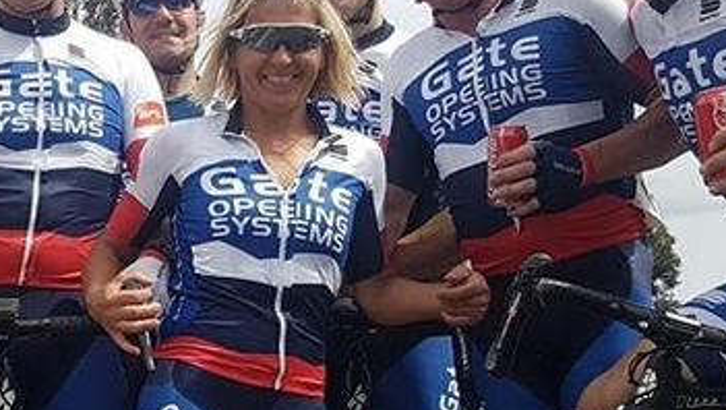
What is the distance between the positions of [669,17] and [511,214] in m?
0.77

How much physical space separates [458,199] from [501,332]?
3.83 feet

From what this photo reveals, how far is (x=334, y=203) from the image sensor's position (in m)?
4.13

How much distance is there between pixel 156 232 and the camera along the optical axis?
13.8ft

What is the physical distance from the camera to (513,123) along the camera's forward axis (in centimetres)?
447

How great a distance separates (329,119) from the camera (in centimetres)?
520

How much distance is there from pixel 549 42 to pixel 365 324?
3.72ft

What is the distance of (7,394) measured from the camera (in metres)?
3.94

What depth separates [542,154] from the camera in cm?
414

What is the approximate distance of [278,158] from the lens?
4.16 metres

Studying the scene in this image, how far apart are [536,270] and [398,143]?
1455 mm

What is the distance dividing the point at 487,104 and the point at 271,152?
2.67 ft

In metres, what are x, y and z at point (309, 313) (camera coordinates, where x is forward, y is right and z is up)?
(4.05, -0.17, -0.33)

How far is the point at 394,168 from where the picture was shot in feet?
15.8

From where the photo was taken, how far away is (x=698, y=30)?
12.8ft

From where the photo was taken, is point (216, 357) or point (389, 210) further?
point (389, 210)

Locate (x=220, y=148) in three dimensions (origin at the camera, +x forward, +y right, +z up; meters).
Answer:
(4.14, -0.45, 0.18)

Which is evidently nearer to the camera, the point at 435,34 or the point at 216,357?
the point at 216,357

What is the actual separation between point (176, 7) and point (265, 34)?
2.12 m

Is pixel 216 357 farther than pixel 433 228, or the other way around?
pixel 433 228

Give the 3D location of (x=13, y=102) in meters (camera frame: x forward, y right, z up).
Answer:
(4.42, -1.19, 0.35)
